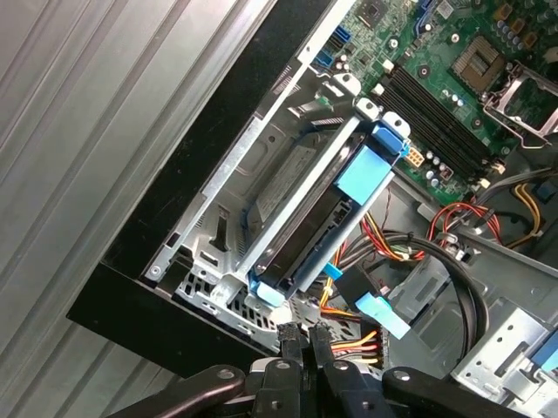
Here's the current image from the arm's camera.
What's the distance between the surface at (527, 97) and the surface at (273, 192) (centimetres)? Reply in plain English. The surface at (527, 97) and the surface at (273, 192) sit about 28 centimetres from each other.
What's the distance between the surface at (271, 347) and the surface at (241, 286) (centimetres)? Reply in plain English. The surface at (271, 347) and the surface at (241, 286) sit about 4 centimetres from each other.
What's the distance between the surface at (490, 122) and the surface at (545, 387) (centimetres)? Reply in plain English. The surface at (490, 122) and the surface at (545, 387) sit about 24 centimetres from each other.
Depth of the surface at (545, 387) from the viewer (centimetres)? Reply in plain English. Judging by eye, the surface at (545, 387) is 23 centimetres from the camera.
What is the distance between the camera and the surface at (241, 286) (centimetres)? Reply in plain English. Seen from the camera, the surface at (241, 286) lies at a depth of 20 centimetres.
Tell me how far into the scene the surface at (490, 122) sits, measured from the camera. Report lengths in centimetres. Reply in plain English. The camera sees the surface at (490, 122) at a depth of 34 centimetres.
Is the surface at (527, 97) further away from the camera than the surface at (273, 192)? yes
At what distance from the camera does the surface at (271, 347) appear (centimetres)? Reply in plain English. The camera sees the surface at (271, 347) at a depth of 19 centimetres.
